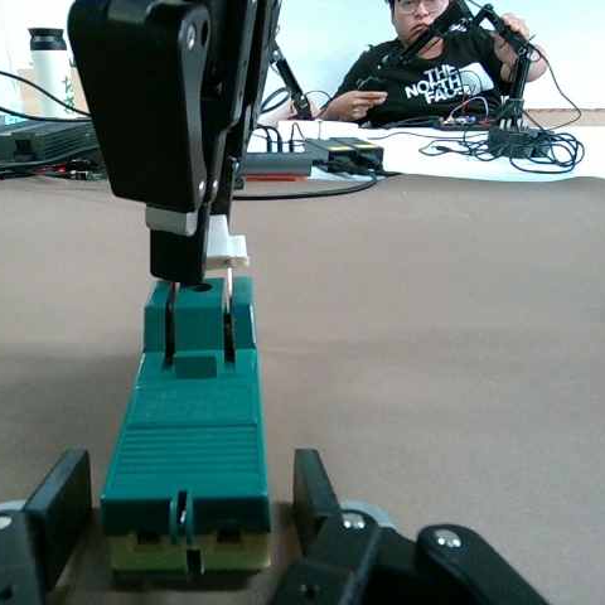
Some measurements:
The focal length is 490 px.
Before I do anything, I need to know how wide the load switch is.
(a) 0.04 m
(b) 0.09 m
(a) 0.04 m
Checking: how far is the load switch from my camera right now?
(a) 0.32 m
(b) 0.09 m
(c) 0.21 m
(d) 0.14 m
(d) 0.14 m
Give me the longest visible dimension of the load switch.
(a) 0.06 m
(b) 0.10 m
(b) 0.10 m
